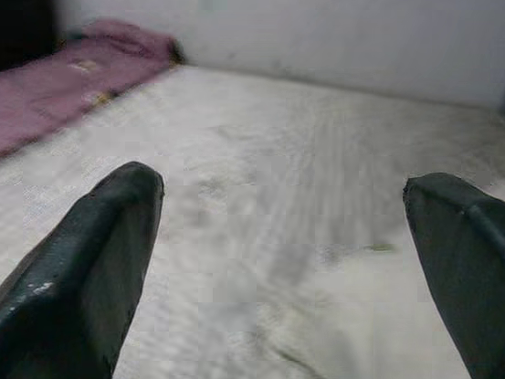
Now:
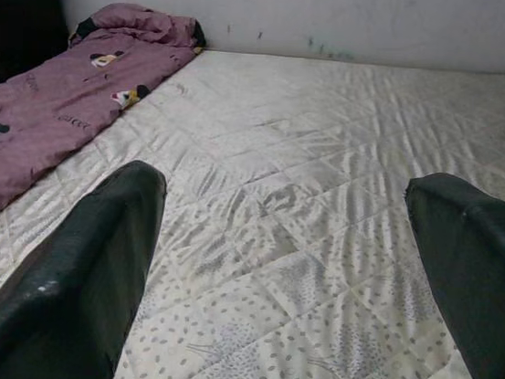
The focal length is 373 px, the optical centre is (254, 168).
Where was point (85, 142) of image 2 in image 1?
[49, 130]
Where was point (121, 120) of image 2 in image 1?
[87, 116]
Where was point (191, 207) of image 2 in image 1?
hidden
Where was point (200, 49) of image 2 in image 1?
[174, 63]
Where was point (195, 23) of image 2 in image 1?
[173, 39]
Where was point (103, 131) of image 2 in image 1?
[68, 124]
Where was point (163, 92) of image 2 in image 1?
[131, 96]
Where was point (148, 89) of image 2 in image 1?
[117, 93]
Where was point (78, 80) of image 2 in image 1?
[56, 80]
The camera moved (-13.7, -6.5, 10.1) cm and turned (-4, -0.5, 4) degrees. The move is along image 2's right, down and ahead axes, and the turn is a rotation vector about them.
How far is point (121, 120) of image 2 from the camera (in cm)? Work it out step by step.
Same point in image 1: (87, 116)
Lens distortion: small
Without the rotation = (87, 116) rotated by (4, 0.5, -4) degrees = (85, 101)
Parallax in x = 85 − 121 = -36 px
Pixels from centre = 85 − 254 = -169 px
Depth = (focal length × move right − pixels from centre × move ahead) / parallax = (373 × (-13.7) − (-169) × 10.1) / (-36) = (-5110.1 − (-1706.9)) / (-36) = -3403.2 / (-36) = 94.5 cm
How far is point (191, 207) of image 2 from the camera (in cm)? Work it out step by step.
Same point in image 1: hidden, so can't triangulate
Estimated depth ≈ 65.7 cm
